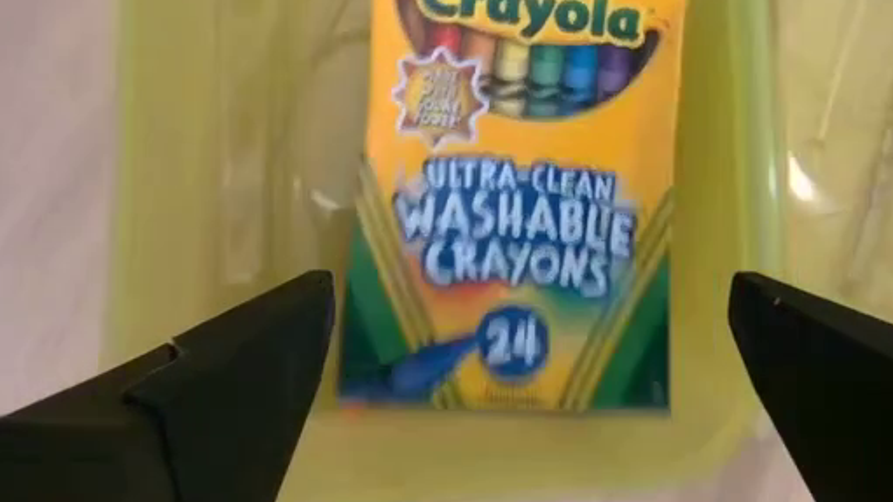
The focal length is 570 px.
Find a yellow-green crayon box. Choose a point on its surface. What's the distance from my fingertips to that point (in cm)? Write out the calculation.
Where the fingertips would meet: pixel (538, 291), depth ~ 10.9 cm
Yellow-green crayon box: pixel (507, 313), depth ~ 12.1 cm
Ahead = object depth - fingertip depth = 12.1 - 10.9 = 1.2 cm
Right of the fingertips ~ -0.5 cm
Down from the fingertips ~ 0.7 cm
Total distance = sqrt(ahead**2 + right**2 + down**2) = sqrt(1.2**2 + (-0.5)**2 + 0.7**2) = 1.5 cm
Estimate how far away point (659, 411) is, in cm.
12.3
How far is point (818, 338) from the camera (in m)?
0.083
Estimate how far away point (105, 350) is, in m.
0.136
